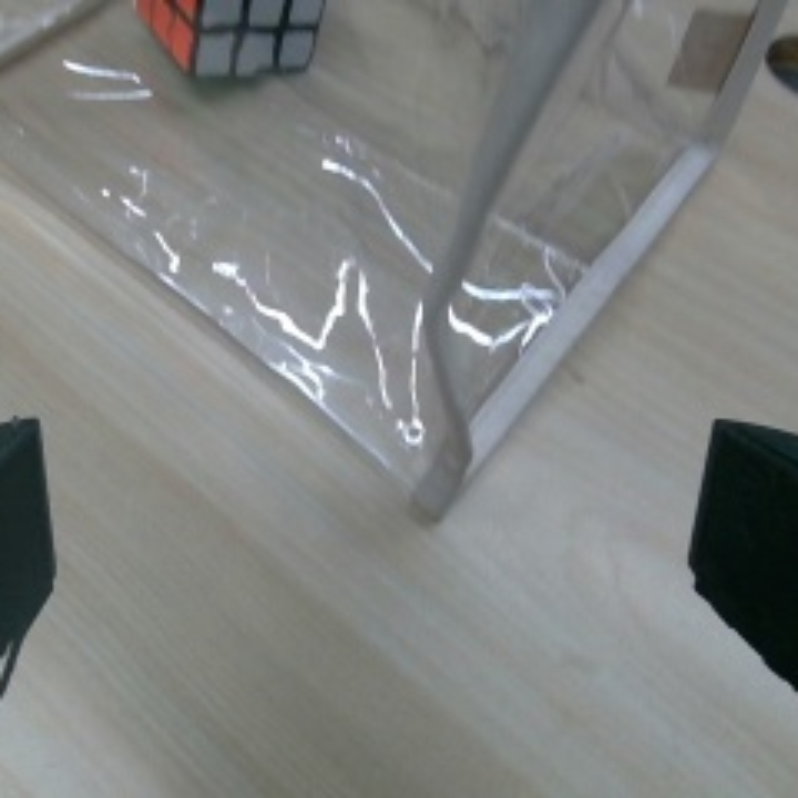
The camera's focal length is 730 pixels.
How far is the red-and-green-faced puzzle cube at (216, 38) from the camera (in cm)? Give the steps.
Actual span ≈ 6.1 cm
Edges: (157, 38), (314, 38)
Apparent span = 314 - 157 = 157 px
Depth = focal length × actual span / apparent span = 730 × 6.1 / 157 = 28.4 cm
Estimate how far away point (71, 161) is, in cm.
26.8
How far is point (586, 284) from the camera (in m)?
0.248
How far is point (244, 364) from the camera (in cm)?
23.0
